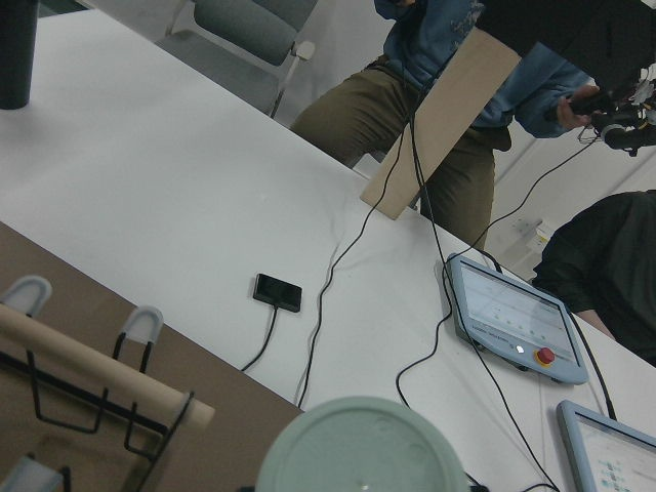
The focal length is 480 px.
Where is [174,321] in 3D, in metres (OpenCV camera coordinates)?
(-0.194, 0.093, 0.604)

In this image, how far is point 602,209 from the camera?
1.313 meters

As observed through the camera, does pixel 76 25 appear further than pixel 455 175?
No

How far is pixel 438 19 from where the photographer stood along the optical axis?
115.5 centimetres

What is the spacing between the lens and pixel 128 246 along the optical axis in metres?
0.650

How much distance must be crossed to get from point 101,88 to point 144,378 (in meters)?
0.781

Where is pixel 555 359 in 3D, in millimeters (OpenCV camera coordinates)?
(426, 209, 891)

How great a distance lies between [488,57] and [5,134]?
30.07 inches

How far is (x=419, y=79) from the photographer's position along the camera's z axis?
1.219 meters

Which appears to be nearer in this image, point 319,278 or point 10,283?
point 10,283

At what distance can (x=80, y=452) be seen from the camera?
35.7 cm

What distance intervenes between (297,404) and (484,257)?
0.642 meters

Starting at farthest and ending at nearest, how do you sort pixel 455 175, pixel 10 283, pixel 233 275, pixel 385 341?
1. pixel 455 175
2. pixel 385 341
3. pixel 233 275
4. pixel 10 283

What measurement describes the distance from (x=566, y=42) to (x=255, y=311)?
634 mm

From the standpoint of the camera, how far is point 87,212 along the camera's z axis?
0.657 metres

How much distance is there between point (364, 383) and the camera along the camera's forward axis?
2.235ft

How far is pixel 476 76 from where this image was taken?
82.7 cm

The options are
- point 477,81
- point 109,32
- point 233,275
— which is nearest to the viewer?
point 233,275

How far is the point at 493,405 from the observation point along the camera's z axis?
776 mm

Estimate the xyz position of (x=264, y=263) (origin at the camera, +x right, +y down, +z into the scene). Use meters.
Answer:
(-0.100, 0.025, 0.751)

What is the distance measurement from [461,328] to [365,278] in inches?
7.65

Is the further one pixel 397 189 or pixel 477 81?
pixel 397 189

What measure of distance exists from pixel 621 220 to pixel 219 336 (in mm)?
1138
